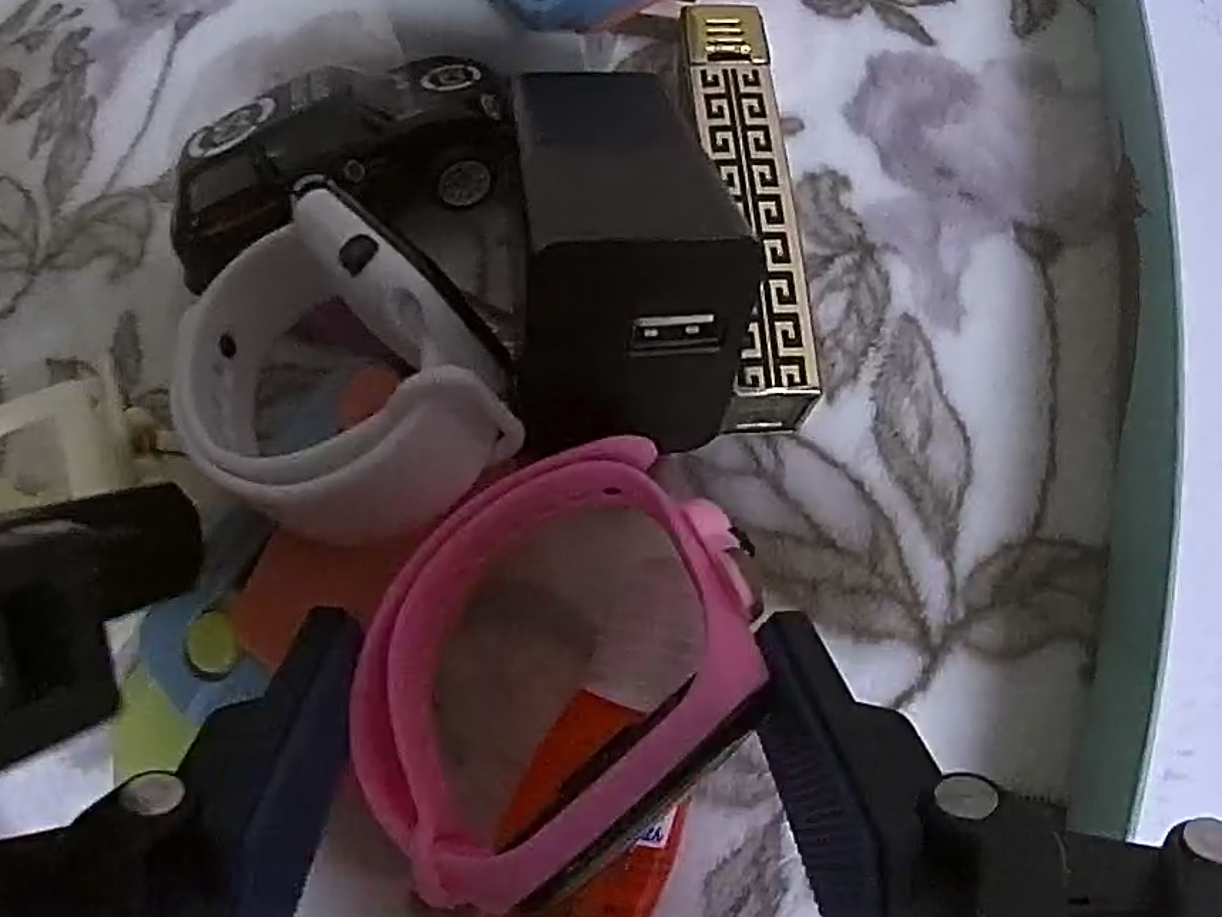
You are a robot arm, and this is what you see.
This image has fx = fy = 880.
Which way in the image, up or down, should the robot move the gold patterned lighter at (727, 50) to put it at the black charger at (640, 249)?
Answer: Down
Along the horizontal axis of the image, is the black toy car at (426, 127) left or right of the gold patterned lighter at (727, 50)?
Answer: Left
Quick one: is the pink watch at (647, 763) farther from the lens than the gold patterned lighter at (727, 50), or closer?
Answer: Closer
